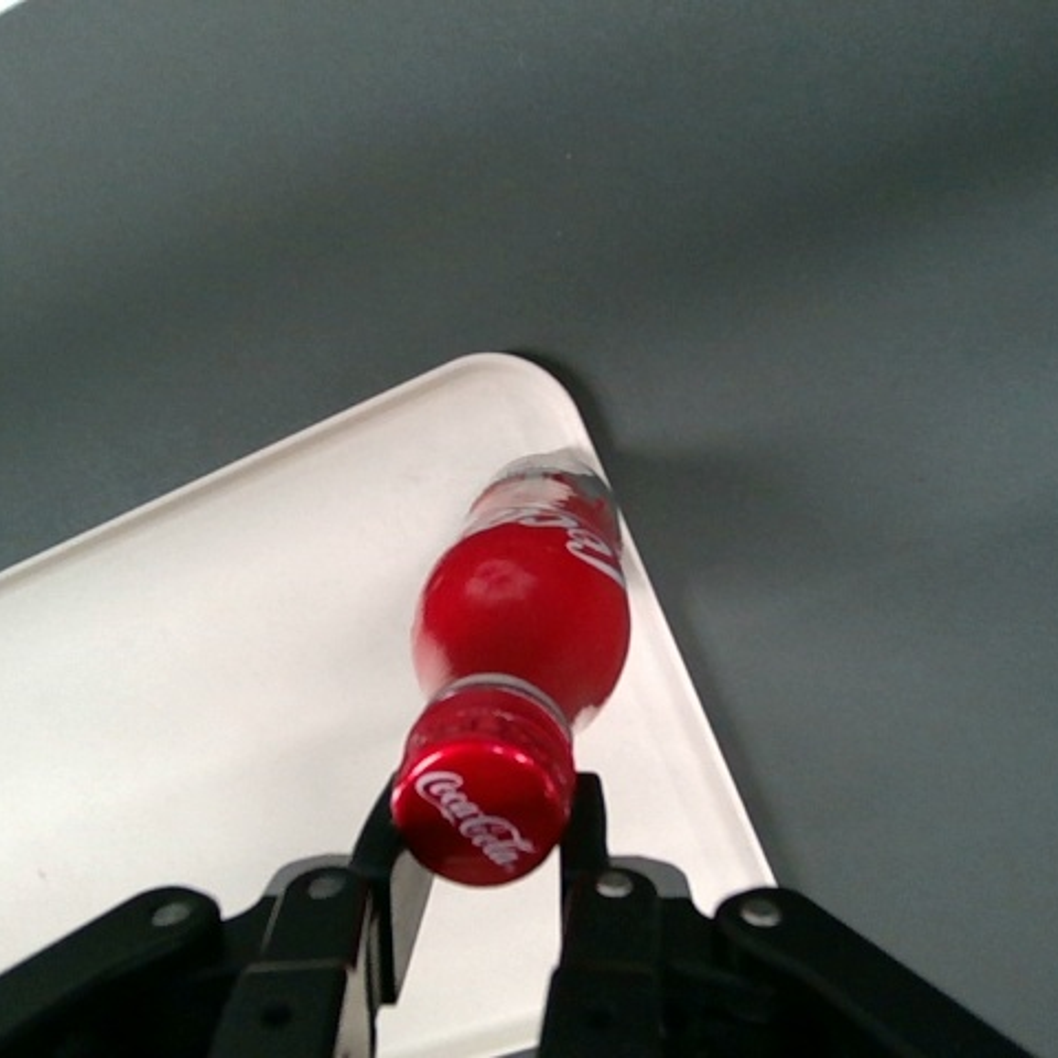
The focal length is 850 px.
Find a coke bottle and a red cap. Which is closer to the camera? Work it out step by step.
Coke bottle: pixel (521, 600), depth: about 17.4 cm
Red cap: pixel (479, 812), depth: about 12.7 cm
Compare the depths: 12.7 < 17.4
Closer: red cap
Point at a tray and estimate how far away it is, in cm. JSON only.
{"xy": [126, 728], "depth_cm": 35.6}
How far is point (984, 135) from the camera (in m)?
0.28
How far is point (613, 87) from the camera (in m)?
0.29
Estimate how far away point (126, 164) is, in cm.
31.4
